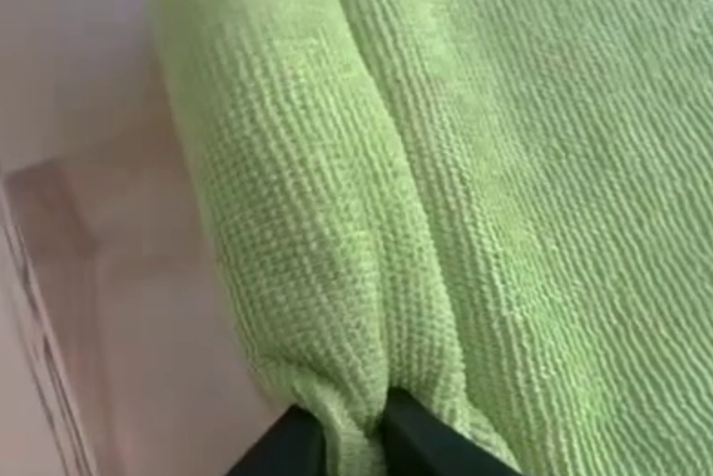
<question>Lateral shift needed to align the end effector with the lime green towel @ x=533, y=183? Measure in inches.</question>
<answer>1.7 in right.</answer>
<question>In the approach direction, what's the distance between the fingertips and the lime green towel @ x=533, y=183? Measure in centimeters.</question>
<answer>~4.0 cm.</answer>
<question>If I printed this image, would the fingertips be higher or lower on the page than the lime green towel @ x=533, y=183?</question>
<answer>Lower.</answer>
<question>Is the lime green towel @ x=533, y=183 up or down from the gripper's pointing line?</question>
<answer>Up.</answer>
